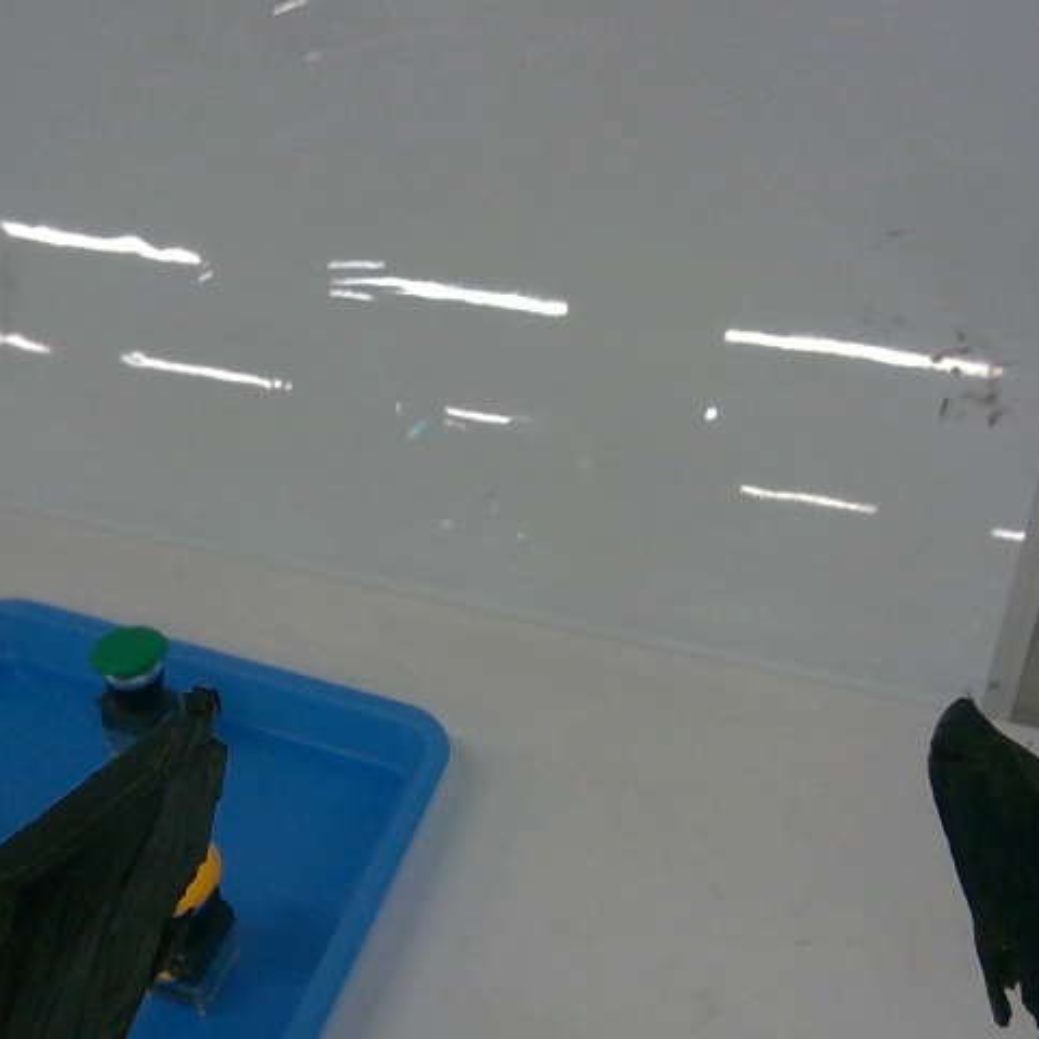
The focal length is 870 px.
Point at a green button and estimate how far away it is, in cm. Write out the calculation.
Pixel: (128, 650)
Edges: (91, 652), (165, 652)
Span in the image = 165 - 91 = 74 px
Physical span ~ 3.7 cm
Depth = focal length * physical span / span in the image = 870 * 3.7 / 74 = 43.5 cm
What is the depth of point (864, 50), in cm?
53.0
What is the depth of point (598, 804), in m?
0.47
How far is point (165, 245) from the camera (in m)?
0.65
